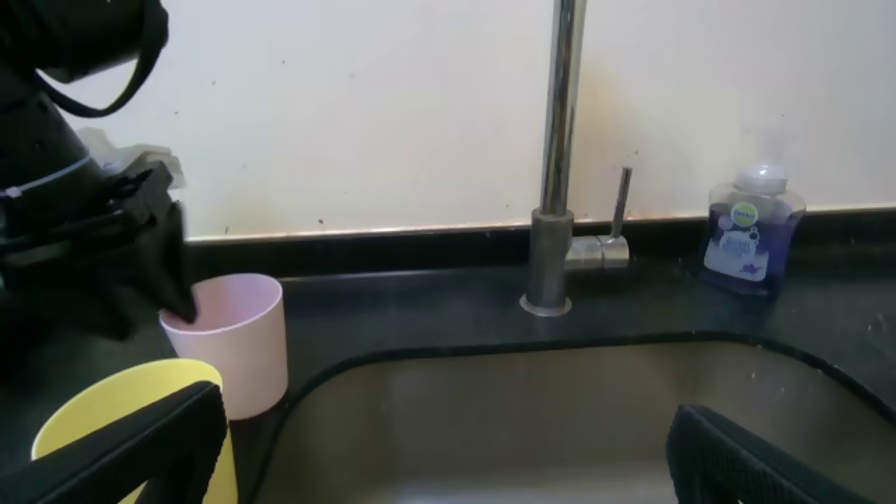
Operator: From the camera's view, does putting your hand on the right side of the faucet and pushing move the faucet toward the pink cup near [234, 338]?
Robot: yes
Operator: If y counts upward from the bottom of the image, does max(y of the soap bottle near [758, 210], y of the pink cup near [234, 338]) equal the y of the soap bottle near [758, 210]?
Robot: yes
Operator: When painting this scene from back to front, would the yellow cup near [116, 396] be painted before the faucet?
Robot: no
Operator: In standard image pixel coordinates, would the check x(the pink cup near [234, 338]) > x(the faucet) pass?
Robot: no
Operator: Suppose a depth sensor's output is colored so far things are bright and near things are dark. Which of the yellow cup near [116, 396] or the soap bottle near [758, 210] shows up brighter?
Robot: the soap bottle
Operator: Suppose the pink cup near [234, 338] and the soap bottle near [758, 210] traded spots. Would the pink cup near [234, 338] then be farther from the camera than the soap bottle near [758, 210]?
Robot: yes
